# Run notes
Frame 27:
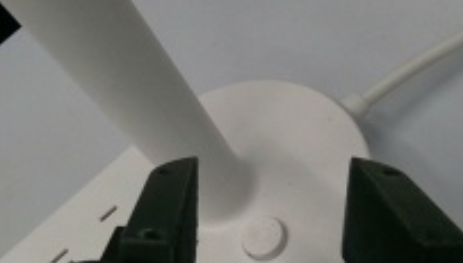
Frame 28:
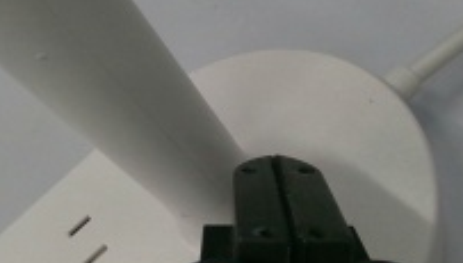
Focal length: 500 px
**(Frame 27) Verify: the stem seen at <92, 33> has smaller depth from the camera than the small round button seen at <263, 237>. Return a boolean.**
true

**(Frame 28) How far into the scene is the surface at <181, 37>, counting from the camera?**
roughly 0.22 metres

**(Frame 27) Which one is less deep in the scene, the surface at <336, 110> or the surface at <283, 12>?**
the surface at <336, 110>

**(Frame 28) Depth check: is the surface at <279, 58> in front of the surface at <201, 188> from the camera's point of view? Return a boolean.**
false

